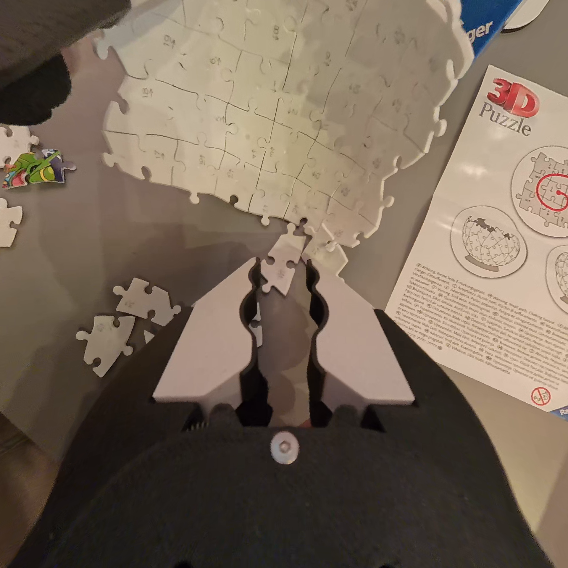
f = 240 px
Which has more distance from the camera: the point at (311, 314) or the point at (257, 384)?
The point at (257, 384).
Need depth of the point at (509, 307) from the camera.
0.156 meters.
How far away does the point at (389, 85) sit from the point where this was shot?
0.103 meters.
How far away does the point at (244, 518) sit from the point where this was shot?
0.041 meters.
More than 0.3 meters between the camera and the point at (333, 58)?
Nope.
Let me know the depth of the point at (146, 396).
0.063 meters.
